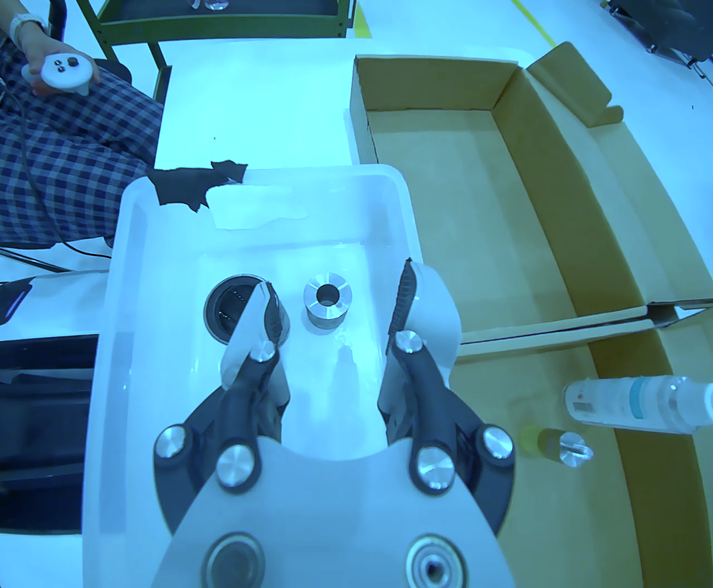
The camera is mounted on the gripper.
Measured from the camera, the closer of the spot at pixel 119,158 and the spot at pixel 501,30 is the spot at pixel 119,158.
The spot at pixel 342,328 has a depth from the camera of 255 mm.
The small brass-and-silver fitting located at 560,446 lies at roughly 186 mm from the camera.
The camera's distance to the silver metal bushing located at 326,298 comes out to 221 mm.
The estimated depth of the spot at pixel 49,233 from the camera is 390 mm.
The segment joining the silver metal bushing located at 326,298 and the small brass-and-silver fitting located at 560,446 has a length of 211 mm.
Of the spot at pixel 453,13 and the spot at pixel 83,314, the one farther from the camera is the spot at pixel 453,13.
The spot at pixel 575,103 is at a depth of 353 mm.
